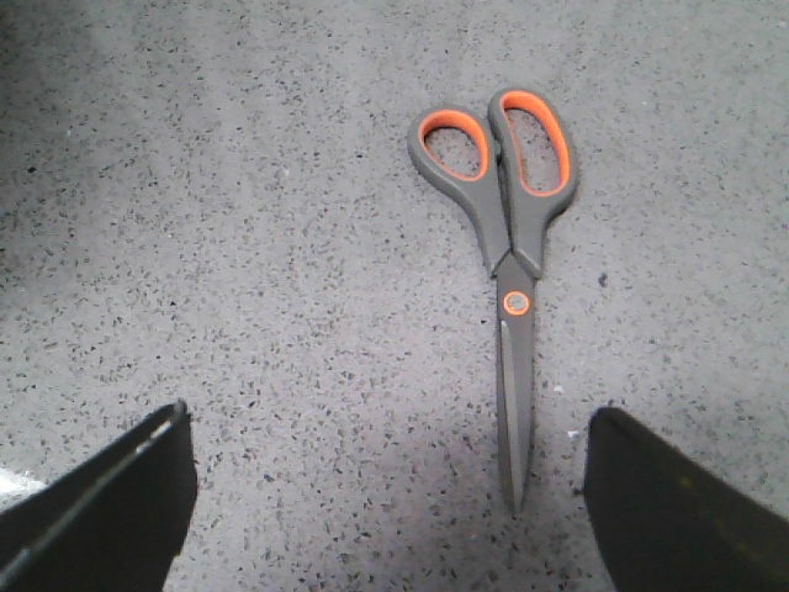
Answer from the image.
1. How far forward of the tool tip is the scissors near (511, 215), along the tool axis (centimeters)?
about 16.7 centimeters
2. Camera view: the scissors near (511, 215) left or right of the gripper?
right
